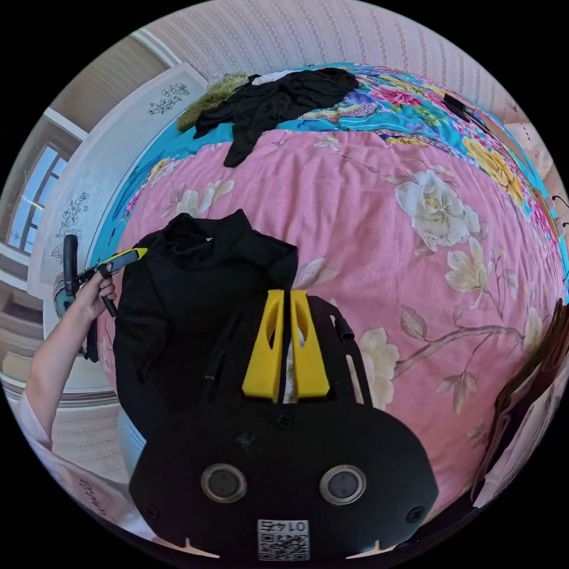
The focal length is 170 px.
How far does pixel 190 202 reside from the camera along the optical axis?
27.0 cm

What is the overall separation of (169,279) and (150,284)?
6.1 cm

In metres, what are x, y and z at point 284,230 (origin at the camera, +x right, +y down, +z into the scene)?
(-0.002, -0.074, 0.194)

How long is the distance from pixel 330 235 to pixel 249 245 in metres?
0.095

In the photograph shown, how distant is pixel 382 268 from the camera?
15.5cm

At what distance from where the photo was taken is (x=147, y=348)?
230 mm

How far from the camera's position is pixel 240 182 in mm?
229

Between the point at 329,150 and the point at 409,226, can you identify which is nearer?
the point at 409,226

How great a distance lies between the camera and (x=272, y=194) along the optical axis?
0.207 m

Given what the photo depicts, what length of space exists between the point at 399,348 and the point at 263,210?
0.231 meters

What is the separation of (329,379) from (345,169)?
24.3cm

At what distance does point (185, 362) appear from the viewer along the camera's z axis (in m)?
0.214

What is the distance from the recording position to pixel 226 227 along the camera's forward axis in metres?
0.205

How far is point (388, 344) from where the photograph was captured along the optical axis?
0.474 ft

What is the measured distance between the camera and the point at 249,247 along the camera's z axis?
190 millimetres

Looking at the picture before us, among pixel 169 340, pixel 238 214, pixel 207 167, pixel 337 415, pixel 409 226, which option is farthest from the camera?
pixel 207 167

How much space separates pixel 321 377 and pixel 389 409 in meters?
0.147

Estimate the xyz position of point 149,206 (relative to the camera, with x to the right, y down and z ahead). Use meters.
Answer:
(-0.386, -0.238, 0.339)

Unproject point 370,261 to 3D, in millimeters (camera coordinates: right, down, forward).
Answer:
(89, -31, 160)

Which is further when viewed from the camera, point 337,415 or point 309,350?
point 309,350

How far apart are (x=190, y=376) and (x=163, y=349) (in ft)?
0.246

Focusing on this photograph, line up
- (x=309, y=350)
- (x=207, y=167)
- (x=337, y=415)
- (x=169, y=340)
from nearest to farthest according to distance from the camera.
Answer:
(x=337, y=415) → (x=309, y=350) → (x=169, y=340) → (x=207, y=167)

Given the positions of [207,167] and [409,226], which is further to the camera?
[207,167]
